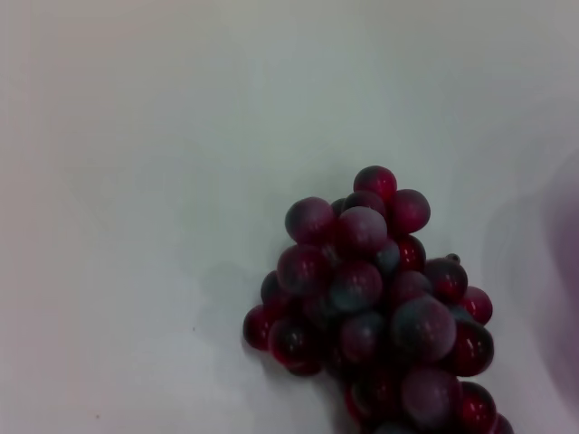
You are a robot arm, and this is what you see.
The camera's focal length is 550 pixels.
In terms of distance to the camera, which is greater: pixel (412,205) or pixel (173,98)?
pixel (173,98)

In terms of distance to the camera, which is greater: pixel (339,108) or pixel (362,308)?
pixel (339,108)

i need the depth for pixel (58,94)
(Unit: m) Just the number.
0.27

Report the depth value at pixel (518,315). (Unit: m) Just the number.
0.25

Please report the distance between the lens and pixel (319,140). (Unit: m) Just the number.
0.27

